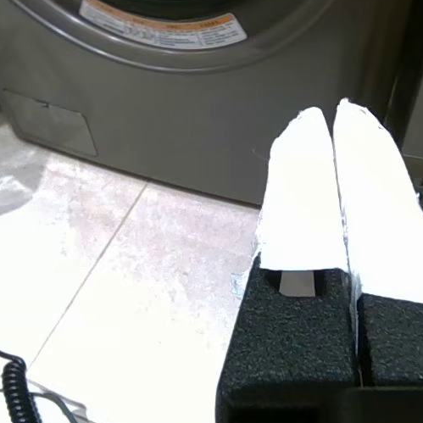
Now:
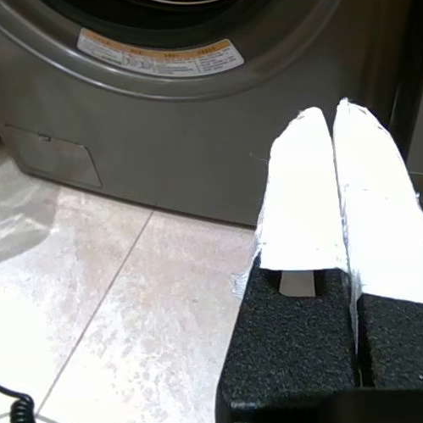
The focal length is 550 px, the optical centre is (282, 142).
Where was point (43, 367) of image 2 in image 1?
[35, 328]
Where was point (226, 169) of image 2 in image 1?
[223, 144]
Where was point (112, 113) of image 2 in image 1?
[111, 82]
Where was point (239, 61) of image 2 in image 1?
[242, 36]
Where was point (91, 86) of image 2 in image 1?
[92, 53]
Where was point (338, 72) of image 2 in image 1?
[340, 53]
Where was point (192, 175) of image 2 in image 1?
[188, 148]
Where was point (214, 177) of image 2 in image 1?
[210, 152]
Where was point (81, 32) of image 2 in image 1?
out of view
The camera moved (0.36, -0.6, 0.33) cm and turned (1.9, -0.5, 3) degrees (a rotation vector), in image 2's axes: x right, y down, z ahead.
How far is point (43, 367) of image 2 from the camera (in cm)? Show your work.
Same point in image 1: (35, 328)
Lens distortion: small
Corrected for the turn = (35, 328) rotated by (-1.9, 0.5, -3) degrees = (48, 361)
Shift in y = 361 - 367 = -6 px, too small to triangulate
Depth ~ 80.8 cm
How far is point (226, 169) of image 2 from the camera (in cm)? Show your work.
Same point in image 1: (223, 144)
Lens distortion: small
Corrected for the turn = (223, 144) rotated by (-1.9, 0.5, -3) degrees = (228, 165)
Shift in y = 165 - 169 = -4 px, too small to triangulate
Depth ~ 85.6 cm
